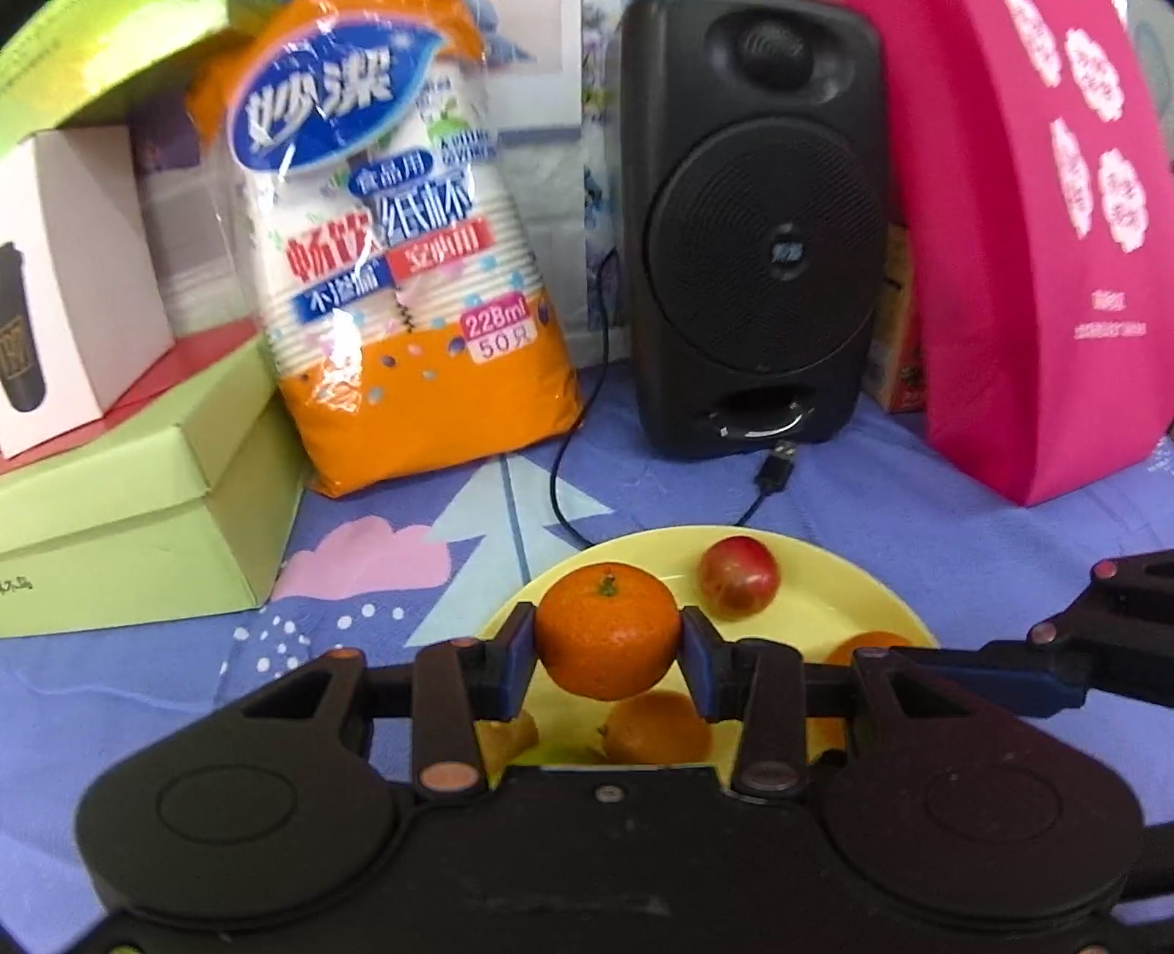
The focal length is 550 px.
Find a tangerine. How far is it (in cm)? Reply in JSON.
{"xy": [609, 621], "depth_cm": 13.1}
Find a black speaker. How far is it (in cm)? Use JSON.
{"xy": [748, 137], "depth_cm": 17.8}
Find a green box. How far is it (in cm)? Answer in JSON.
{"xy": [169, 518], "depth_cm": 16.4}
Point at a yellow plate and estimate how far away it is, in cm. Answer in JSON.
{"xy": [829, 601], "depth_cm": 20.0}
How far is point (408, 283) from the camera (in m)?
0.218
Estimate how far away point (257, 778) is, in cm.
5.1
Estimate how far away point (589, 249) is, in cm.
32.2
